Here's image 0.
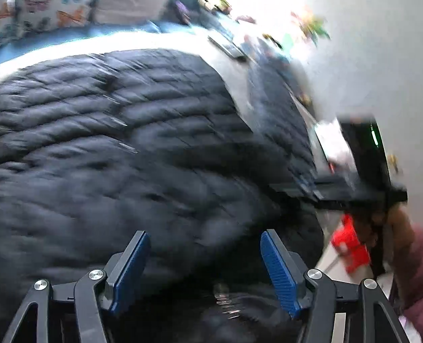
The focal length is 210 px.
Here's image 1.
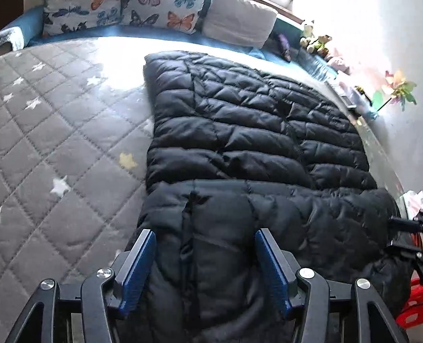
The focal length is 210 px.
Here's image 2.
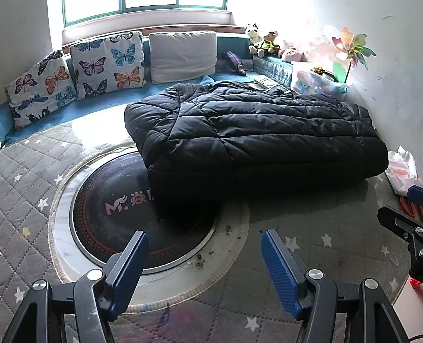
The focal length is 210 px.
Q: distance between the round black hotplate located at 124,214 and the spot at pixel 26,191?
26.9 cm
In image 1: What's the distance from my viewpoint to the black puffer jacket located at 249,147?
Approximately 25.8 cm.
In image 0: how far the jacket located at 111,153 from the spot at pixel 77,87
Estimated: 15.4 cm.
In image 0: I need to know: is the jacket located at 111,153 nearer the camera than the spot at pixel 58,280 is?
No.
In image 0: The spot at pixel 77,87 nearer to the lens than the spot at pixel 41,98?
No.
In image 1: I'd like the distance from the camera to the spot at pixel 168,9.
I'd estimate 142.3 cm.
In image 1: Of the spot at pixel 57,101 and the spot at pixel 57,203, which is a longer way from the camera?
The spot at pixel 57,101 is deeper.
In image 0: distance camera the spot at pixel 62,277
Depth: 11.8 cm.
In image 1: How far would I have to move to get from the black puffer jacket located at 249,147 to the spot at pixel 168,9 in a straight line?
About 187.6 cm apart.
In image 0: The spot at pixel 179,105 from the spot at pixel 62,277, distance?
29.5 cm
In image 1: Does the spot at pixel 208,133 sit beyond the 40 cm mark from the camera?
No.
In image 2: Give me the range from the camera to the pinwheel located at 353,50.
Roughly 100.3 cm from the viewpoint.
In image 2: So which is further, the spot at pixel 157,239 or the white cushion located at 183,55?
The white cushion located at 183,55 sits farther back.
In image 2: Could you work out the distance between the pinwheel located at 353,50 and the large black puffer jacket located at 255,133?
Close to 136.3 cm.
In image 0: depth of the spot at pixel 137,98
Approximately 30.8 cm.
